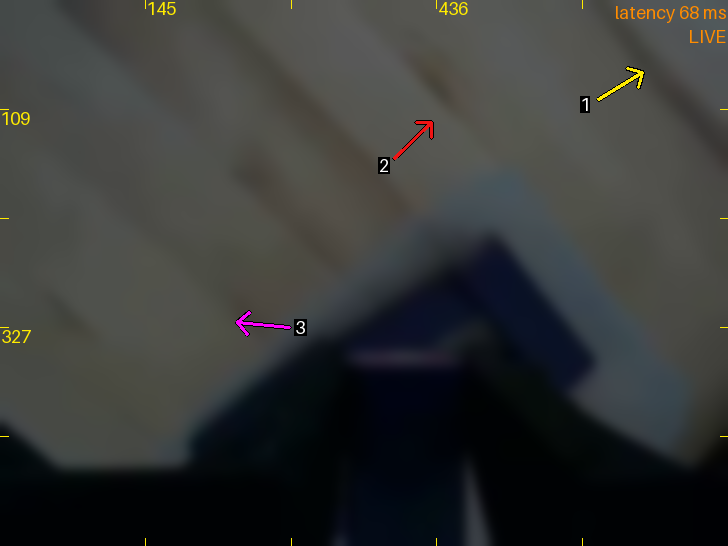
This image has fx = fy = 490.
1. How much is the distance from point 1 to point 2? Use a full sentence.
The Euclidean distance from point 1 to point 2 measures 107 mm.
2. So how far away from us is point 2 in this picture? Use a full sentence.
The distance between the lens and point 2 is 227 mm.
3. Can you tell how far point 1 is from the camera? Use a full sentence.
By my estimate, point 1 is 238 mm from the camera.
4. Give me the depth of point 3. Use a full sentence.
Point 3 has a depth from the camera of 223 mm.
